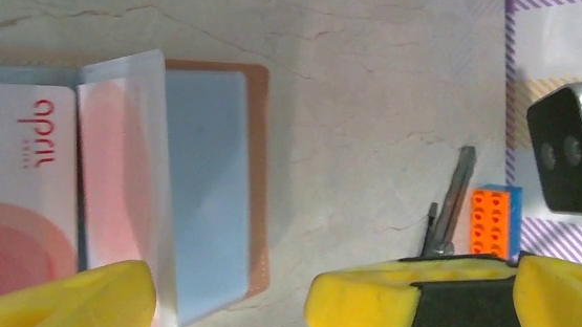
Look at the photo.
Operator: Making a two-panel strip of the orange plug located at column 490, row 219 and the credit card located at column 37, row 188 arranged as they are in the photo, which panel goes on the left, the orange plug located at column 490, row 219 or the credit card located at column 37, row 188?
Robot: The credit card.
Operator: After rotating the image 360 degrees, is the credit card located at column 37, row 188 on the left or right of the orange plug located at column 490, row 219?
Robot: Left.
